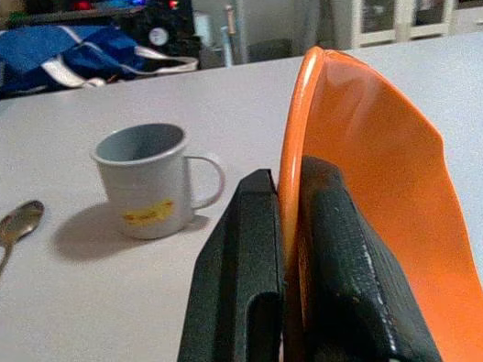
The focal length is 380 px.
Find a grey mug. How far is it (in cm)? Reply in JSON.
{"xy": [148, 178], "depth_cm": 28.7}
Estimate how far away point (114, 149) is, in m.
0.317
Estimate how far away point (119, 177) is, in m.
0.285
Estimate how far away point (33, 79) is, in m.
0.814
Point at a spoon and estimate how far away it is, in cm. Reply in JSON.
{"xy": [19, 223], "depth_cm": 33.8}
